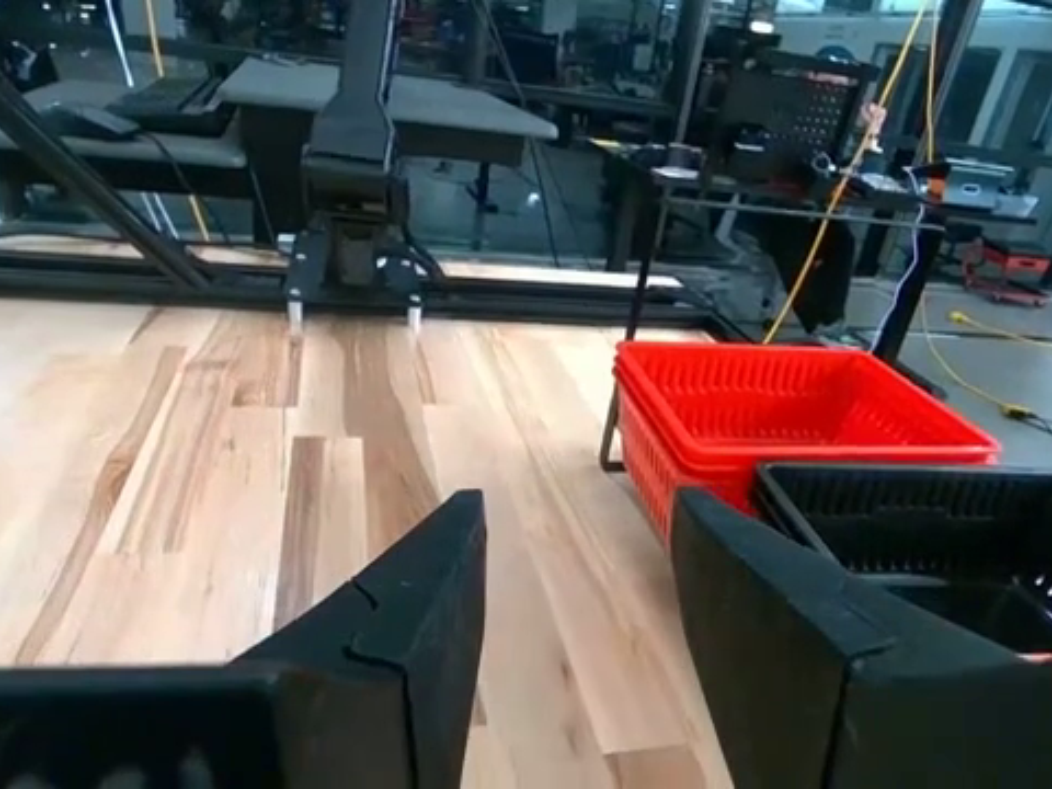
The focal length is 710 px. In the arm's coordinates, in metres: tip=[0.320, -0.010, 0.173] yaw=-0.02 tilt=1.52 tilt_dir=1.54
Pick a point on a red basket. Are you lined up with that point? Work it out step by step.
Red basket: pixel (728, 406)
Going straight down, the gripper lands: below the picture
Error right in the picture ~ 0.126 m
Error up in the picture ~ 0.286 m
Picture right, in the arm's axes = (cos(yaw), sin(yaw)) = (cos(-0.02), sin(-0.02)) = (1.000, -0.020)
Picture up, in the arm's axes = (-sin(yaw), cos(yaw)) = (0.020, 1.000)
Move = error right * picture right + error up * picture up = 0.126 * (1.000, -0.020) + 0.286 * (0.020, 1.000) = (0.132, 0.283) m
New position = tip + move = (0.320, -0.010) + (0.132, 0.283) = (0.452, 0.273) m
Distance to move = sqrt(0.132**2 + 0.283**2) = 0.312 m
Lined up (within 0.02 m)? 0.312 >= 0.02, so no
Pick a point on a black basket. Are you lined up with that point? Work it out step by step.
Black basket: pixel (1000, 546)
Going straight down, the gripper lands: below the picture
Error right in the picture ~ 0.219 m
Error up in the picture ~ 0.167 m
Picture right, in the arm's axes = (cos(yaw), sin(yaw)) = (cos(-0.02), sin(-0.02)) = (1.000, -0.020)
Picture up, in the arm's axes = (-sin(yaw), cos(yaw)) = (0.020, 1.000)
Move = error right * picture right + error up * picture up = 0.219 * (1.000, -0.020) + 0.167 * (0.020, 1.000) = (0.222, 0.163) m
New position = tip + move = (0.320, -0.010) + (0.222, 0.163) = (0.542, 0.153) m
Distance to move = sqrt(0.222**2 + 0.163**2) = 0.275 m
Lined up (within 0.02 m)? 0.275 >= 0.02, so no
